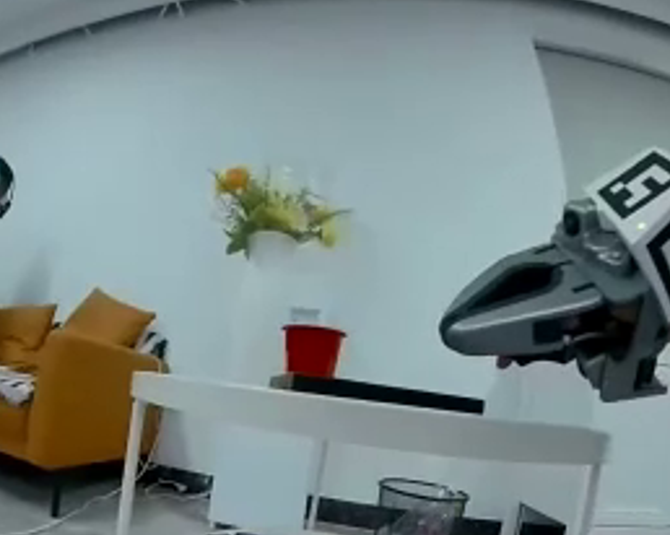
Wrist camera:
<question>Give me the depth of the spot at pixel (255,107).</question>
<answer>Around 1.94 m.</answer>
<question>Length of the straight line joining the spot at pixel (255,107) and the spot at pixel (515,411)?</question>
<answer>Around 1.78 m.</answer>
<question>Between the spot at pixel (1,180) and the spot at pixel (45,196), what's the distance?</question>
<answer>Around 0.51 m.</answer>
<question>So is the spot at pixel (515,411) further from the camera than 3 m, would you say? (yes/no)</question>
<answer>No.</answer>
<question>How far apart, point to point, are the spot at pixel (510,40) and the spot at pixel (525,510)?</question>
<answer>Around 2.23 m.</answer>
